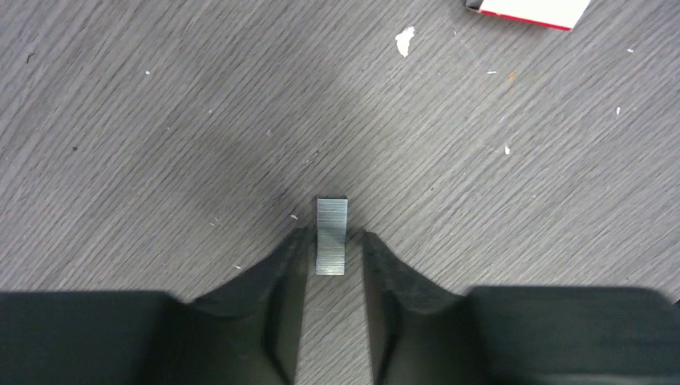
**So how far away from us is the spot at pixel (528,228) in this picture?
[A] 158 mm
[B] 37 mm
[C] 77 mm
[D] 18 mm**
[A] 158 mm

**which is nearer, the spot at pixel (150,52) or the spot at pixel (478,234)
[A] the spot at pixel (150,52)
[B] the spot at pixel (478,234)**
[A] the spot at pixel (150,52)

**Depth of the spot at pixel (373,64) from the viewer?
[A] 338 mm
[B] 212 mm
[C] 83 mm
[D] 133 mm**
[D] 133 mm

**Now determine: the spot at pixel (315,40) or the spot at pixel (256,233), which is farther from the camera?
[A] the spot at pixel (315,40)
[B] the spot at pixel (256,233)**
[B] the spot at pixel (256,233)

**How far into the scene is the spot at pixel (204,164), counting from the camera?
[A] 80 mm
[B] 139 mm**
[B] 139 mm

**how far between the spot at pixel (150,52) and the spot at pixel (373,64)
[A] 15 mm
[B] 47 mm
[C] 83 mm
[D] 26 mm**
[C] 83 mm

